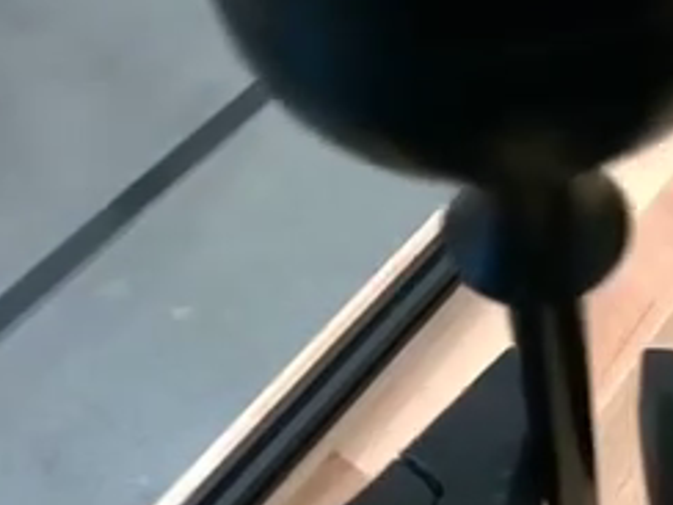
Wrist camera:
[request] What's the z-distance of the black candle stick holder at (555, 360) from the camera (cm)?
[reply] 7.8 cm
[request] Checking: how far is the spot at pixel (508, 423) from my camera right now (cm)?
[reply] 8.2 cm
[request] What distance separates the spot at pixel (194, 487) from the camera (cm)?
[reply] 41.6 cm
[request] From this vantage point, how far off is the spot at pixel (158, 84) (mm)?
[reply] 1992 mm
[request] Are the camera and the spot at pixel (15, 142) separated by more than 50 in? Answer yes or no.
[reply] yes
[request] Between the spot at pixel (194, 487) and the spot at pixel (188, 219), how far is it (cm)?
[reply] 133.9 cm
